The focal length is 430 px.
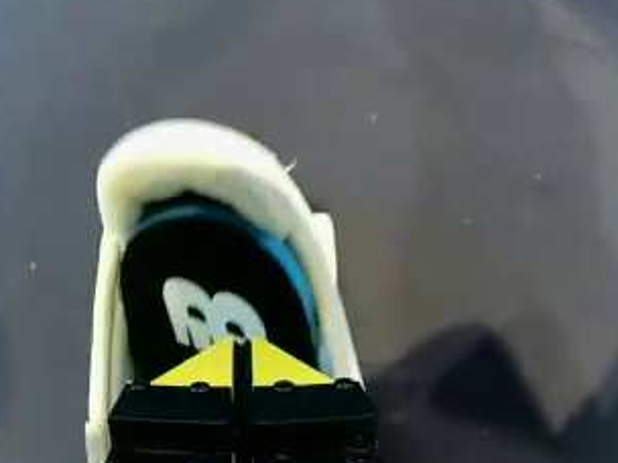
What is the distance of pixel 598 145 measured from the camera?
0.765 ft

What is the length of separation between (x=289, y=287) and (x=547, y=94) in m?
0.228

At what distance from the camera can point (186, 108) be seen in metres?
0.217

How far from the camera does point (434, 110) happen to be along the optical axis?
8.94 inches

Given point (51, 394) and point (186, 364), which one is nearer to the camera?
point (186, 364)

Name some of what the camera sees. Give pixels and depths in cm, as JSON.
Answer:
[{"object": "black insole", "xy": [186, 285], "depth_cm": 10.8}]

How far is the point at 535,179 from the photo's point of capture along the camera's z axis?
0.224 m

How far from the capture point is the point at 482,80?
0.766ft

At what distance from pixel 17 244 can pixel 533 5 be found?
0.373 meters

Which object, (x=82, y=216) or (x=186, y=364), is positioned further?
(x=82, y=216)

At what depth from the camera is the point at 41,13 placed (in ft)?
0.732

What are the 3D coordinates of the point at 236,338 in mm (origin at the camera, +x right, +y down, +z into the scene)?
(-19, 30, 115)

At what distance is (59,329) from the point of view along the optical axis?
0.190 m

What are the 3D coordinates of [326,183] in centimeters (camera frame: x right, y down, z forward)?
(0.9, -2.4, 21.5)

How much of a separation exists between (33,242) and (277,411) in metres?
0.185

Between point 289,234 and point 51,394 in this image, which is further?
point 51,394

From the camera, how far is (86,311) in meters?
0.194

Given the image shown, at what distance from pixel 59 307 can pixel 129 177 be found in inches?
5.60
